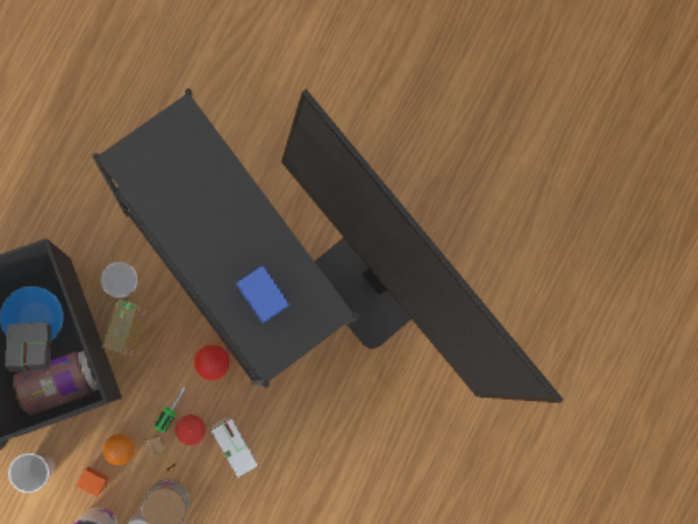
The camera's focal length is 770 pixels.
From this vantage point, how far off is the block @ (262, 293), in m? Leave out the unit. 1.12
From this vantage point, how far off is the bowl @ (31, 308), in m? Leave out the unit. 1.47
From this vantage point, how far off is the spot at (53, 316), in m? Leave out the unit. 1.48
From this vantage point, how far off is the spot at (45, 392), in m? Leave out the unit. 1.38
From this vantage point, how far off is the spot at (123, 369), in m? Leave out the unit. 1.49
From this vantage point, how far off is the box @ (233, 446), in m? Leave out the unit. 1.34
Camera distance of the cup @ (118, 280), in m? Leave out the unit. 1.51
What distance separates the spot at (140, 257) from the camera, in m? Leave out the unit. 1.53
